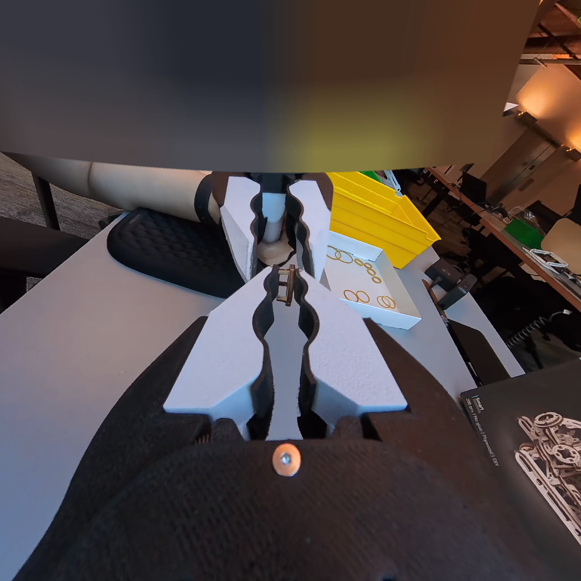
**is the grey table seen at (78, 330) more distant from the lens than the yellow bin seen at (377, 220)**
no

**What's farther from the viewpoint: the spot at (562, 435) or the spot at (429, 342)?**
the spot at (429, 342)

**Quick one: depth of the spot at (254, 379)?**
approximately 7.1 cm

